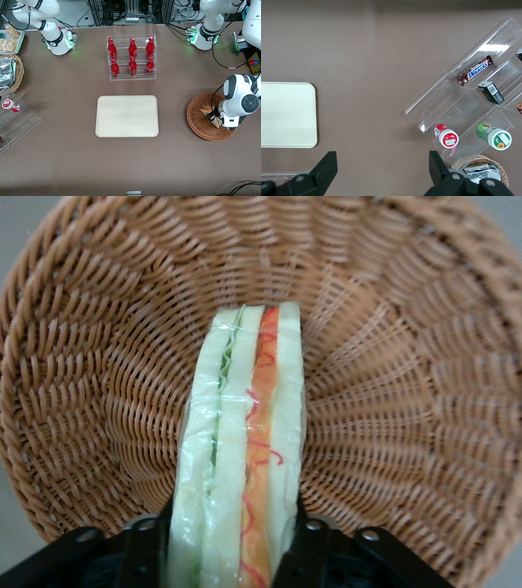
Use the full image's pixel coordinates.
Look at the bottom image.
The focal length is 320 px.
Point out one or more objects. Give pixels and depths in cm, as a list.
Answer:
- sandwich [244, 457]: 11.8 cm

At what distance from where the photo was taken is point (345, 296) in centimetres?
17.9

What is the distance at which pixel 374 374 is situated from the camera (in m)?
0.191

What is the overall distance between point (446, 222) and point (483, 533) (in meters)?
0.158

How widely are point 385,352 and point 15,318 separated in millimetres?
198

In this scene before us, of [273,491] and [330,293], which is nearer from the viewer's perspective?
[273,491]

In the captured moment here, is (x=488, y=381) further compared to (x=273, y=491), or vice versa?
(x=488, y=381)

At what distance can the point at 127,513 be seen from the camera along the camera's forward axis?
0.747 ft

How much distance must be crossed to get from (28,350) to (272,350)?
0.136 m

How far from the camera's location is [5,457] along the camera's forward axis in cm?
18.3

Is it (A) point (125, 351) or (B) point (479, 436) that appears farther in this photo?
(A) point (125, 351)

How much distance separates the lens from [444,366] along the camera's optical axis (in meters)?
0.176

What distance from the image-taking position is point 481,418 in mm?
169

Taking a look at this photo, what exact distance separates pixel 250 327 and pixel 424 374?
0.111 meters

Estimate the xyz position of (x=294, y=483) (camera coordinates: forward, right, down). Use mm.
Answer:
(117, 11, 32)

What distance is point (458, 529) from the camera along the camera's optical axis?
0.595 feet

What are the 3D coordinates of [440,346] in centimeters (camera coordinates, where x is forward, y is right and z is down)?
(17.1, 9.6, -2.7)

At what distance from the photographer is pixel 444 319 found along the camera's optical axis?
0.160 metres
